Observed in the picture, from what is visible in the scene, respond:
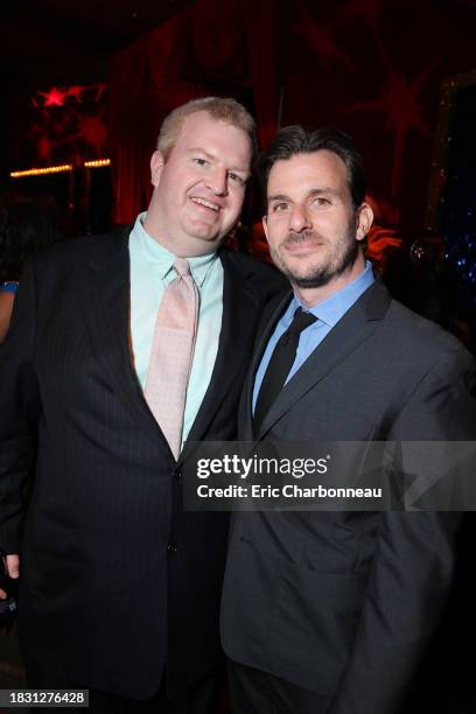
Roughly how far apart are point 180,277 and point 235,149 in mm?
399

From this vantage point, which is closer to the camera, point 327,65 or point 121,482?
point 121,482

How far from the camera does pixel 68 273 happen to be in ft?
4.74

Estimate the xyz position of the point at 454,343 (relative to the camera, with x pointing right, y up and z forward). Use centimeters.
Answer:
(45, 3, 114)

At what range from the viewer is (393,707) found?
3.60ft

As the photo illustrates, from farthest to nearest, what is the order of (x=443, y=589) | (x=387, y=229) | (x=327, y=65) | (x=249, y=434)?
1. (x=327, y=65)
2. (x=387, y=229)
3. (x=249, y=434)
4. (x=443, y=589)

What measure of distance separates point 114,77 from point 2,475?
6643mm

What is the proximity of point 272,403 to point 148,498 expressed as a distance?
1.23 feet

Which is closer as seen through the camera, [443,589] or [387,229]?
[443,589]

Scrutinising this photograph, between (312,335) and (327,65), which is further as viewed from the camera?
(327,65)

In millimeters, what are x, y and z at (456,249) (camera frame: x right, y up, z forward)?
(1529, 754, 3883)

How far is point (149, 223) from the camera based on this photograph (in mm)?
1559

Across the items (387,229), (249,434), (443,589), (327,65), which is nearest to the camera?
(443,589)

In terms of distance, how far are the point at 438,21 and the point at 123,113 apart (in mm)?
4531

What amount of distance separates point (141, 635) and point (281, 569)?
41cm

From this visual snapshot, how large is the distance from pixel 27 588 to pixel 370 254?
9.47ft

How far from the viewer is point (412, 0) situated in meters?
4.06

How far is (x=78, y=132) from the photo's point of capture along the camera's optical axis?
929 centimetres

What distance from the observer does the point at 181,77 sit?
6.61m

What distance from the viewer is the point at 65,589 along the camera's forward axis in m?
1.39

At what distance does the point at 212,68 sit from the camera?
19.6ft

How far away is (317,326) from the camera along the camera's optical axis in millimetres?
1350

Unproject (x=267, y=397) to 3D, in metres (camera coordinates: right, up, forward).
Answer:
(0.07, -0.10, 1.32)
